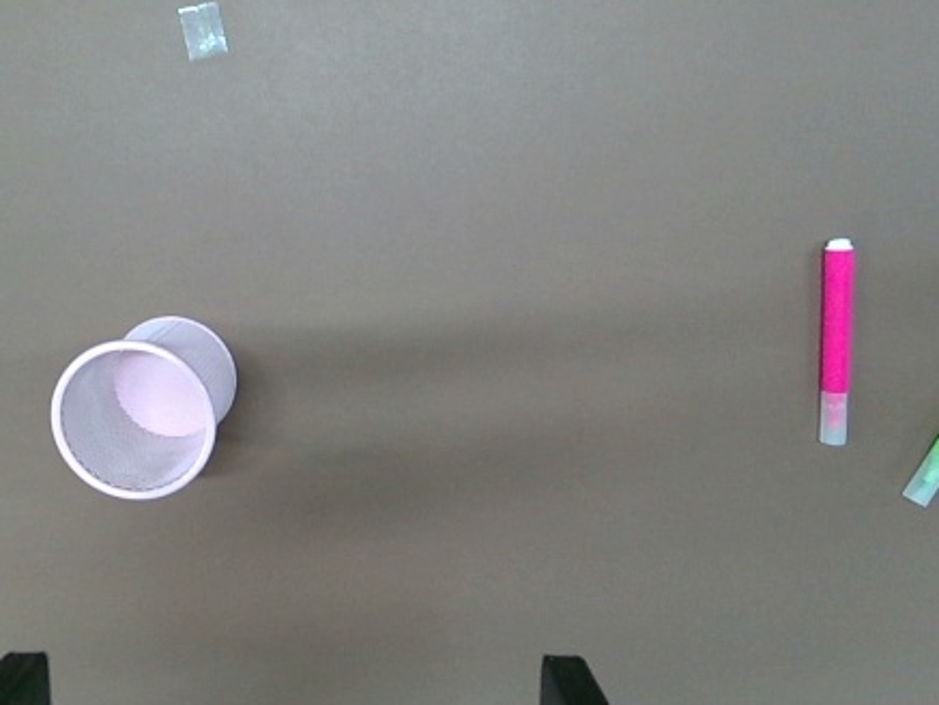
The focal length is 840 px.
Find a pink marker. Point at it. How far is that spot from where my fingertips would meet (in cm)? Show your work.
Where the fingertips would meet: at (298, 674), depth ≈ 16.4 cm
Pink marker: at (839, 263), depth ≈ 50.8 cm
Forward = object depth − fingertip depth = 50.8 − 16.4 = 34.4 cm
Right of the fingertips ≈ 31.0 cm
Down from the fingertips ≈ -12.1 cm
Total distance = √(forward² + right² + down²) = √(34.4² + 31.0² + (-12.1)²) = 47.9 cm
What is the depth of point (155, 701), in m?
0.61
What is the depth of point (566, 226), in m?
0.52
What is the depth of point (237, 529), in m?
0.58
